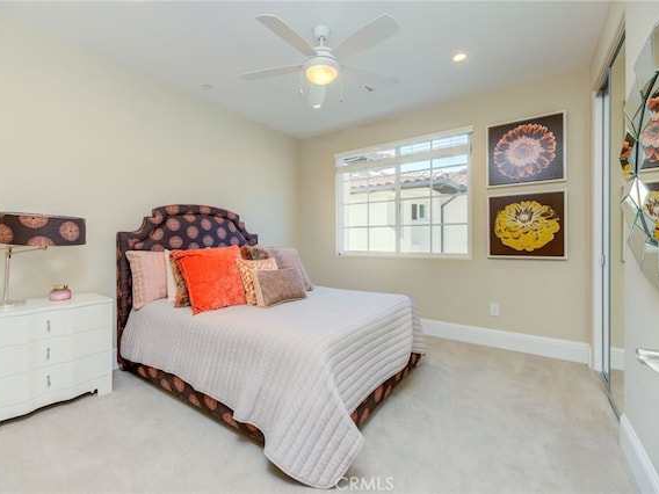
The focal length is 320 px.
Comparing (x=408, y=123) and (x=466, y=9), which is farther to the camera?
(x=408, y=123)

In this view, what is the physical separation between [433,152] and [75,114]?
11.3 feet

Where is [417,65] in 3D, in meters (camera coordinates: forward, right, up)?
(2.81, 0.77, 1.60)

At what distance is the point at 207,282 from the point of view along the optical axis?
2.34m

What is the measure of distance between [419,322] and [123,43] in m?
3.30

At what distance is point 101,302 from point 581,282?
4.02 m

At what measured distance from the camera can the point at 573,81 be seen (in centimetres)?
296

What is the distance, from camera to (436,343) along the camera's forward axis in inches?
135

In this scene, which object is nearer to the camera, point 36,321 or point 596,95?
point 36,321

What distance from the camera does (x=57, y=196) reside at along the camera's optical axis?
237 centimetres

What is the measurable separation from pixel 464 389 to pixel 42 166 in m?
3.59

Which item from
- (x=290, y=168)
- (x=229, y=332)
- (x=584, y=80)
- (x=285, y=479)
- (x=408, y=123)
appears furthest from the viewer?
(x=290, y=168)

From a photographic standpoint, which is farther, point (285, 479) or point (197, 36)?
point (197, 36)

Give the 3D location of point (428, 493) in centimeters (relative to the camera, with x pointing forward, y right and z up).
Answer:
(143, 44, -110)

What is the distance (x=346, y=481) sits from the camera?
148 centimetres

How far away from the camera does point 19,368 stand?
1852mm

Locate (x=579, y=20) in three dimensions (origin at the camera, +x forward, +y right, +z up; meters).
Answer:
(2.28, 1.76, 1.60)

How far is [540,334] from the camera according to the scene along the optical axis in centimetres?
315

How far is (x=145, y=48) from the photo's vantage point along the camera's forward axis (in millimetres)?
2516

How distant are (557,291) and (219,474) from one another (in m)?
3.19

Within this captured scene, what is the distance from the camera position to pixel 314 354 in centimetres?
157

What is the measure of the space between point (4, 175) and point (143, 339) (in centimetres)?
148

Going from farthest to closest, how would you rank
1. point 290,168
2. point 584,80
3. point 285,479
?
point 290,168 → point 584,80 → point 285,479
